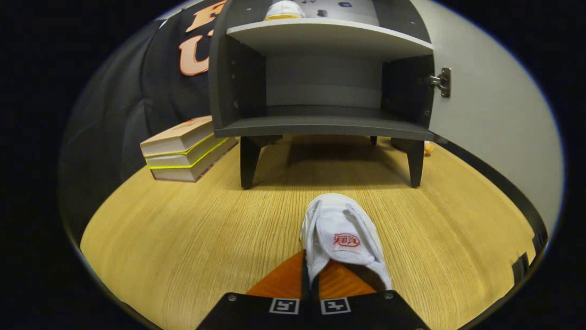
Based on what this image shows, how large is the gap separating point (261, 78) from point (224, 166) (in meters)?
0.26

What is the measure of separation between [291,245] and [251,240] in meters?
0.05

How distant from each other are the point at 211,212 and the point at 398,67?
51.0 cm

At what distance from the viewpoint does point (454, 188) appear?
0.27m

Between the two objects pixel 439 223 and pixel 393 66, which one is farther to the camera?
pixel 393 66

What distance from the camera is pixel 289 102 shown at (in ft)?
1.47

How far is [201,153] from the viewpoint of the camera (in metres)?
0.35

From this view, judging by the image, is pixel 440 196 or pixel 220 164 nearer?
pixel 440 196

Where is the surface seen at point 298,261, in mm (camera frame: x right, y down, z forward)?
(3, 87, 117)

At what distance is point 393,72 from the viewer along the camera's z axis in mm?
320

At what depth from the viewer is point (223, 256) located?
16.9 cm

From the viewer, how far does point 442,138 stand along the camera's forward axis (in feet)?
0.66

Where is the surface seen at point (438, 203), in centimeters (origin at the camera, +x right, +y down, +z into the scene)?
(26.9, 7.4, 23.3)

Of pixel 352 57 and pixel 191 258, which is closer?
pixel 191 258

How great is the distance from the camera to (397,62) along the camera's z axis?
0.28 meters

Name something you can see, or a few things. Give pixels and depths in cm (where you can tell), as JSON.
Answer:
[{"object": "white slipper", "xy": [338, 220]}, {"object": "open cabinet", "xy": [325, 125], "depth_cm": 21.5}, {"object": "small red emblem", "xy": [346, 241]}]

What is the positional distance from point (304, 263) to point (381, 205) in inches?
7.46

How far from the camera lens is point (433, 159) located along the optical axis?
0.40 metres
